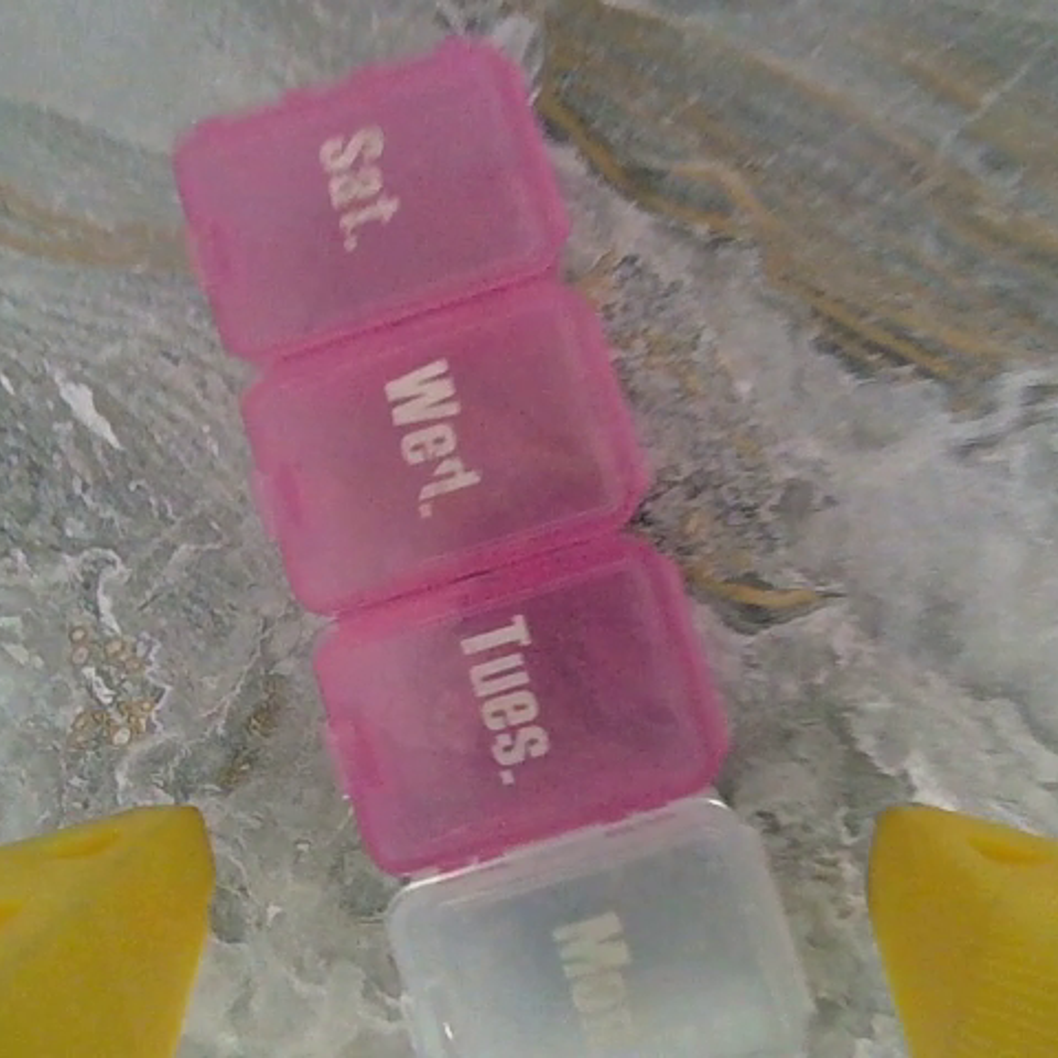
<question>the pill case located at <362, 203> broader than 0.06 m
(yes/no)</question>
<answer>No</answer>
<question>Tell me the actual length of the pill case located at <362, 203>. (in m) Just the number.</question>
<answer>0.040</answer>
